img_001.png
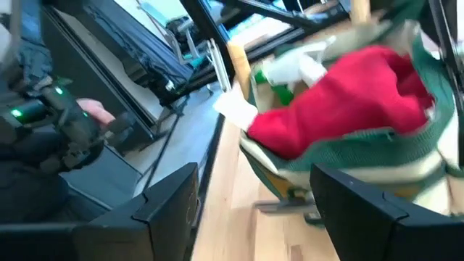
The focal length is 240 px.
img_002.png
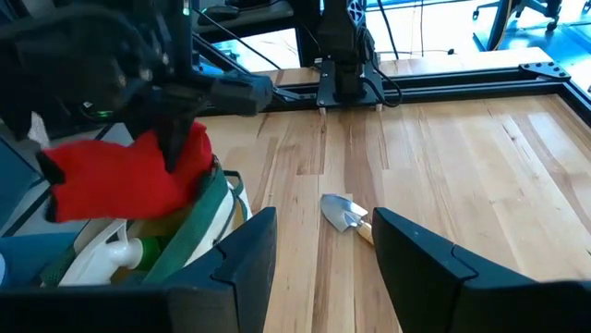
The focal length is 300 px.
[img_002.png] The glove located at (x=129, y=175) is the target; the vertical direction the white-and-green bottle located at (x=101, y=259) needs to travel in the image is up.
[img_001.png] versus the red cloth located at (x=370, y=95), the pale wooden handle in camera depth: farther
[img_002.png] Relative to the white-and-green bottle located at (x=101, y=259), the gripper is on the right.
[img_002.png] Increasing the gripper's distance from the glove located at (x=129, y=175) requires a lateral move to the right.
